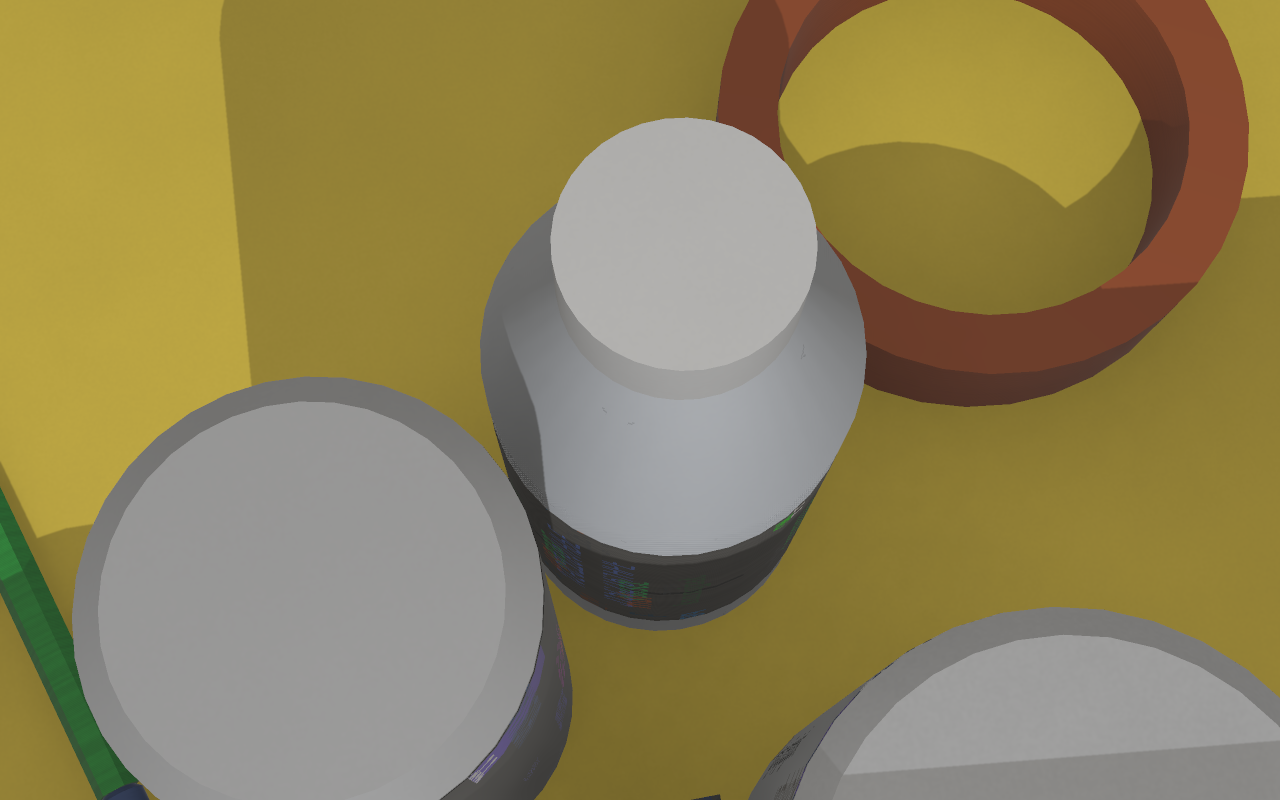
Can you tell how far the bottle located at (x=671, y=372) is from the camera? (in m)

0.201 metres.

I want to know how far the can located at (x=321, y=607) is from the camera. (in m)

0.200 metres.

Seen from the camera, which is farther off, the spot at pixel (x=339, y=549) or the spot at pixel (x=26, y=579)?

The spot at pixel (x=26, y=579).

Report the depth value at the spot at pixel (x=294, y=575). (in m)

0.201 metres.

Relative to the camera, is the spot at pixel (x=1202, y=645) farther off than the spot at pixel (x=604, y=573)? Write 1 for yes and 0 for no.

0

is the spot at pixel (x=659, y=603) more distant from the lens than the spot at pixel (x=713, y=463)
Write 1 for yes and 0 for no.

1

